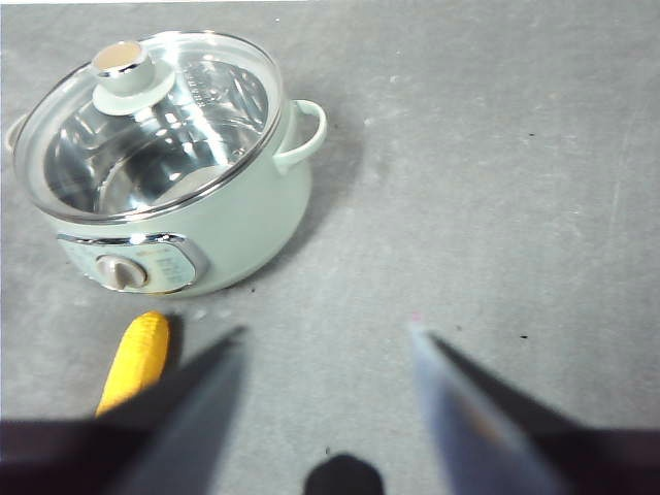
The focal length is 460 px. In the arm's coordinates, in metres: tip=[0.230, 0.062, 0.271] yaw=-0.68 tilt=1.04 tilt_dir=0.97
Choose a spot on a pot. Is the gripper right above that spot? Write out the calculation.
Pot: at (170, 166)
Where the gripper would land: below the picture
Gap right in the picture ≈ -0.202 m
Gap up in the picture ≈ 0.306 m
Picture right, in the arm's axes = (cos(yaw), sin(yaw)) = (cos(-0.68), sin(-0.68)) = (0.778, -0.629)
Picture up, in the arm's axes = (-sin(yaw), cos(yaw)) = (0.629, 0.778)
Move = gap right · picture right + gap up · picture up = -0.202 · (0.778, -0.629) + 0.306 · (0.629, 0.778) = (0.035, 0.365) m
Target = tip + move = (0.230, 0.062) + (0.035, 0.365) = (0.265, 0.427) m
Length of the move = √(0.035² + 0.365²) = 0.367 m
Lined up (within 0.02 m)? 0.367 ≥ 0.02, so no
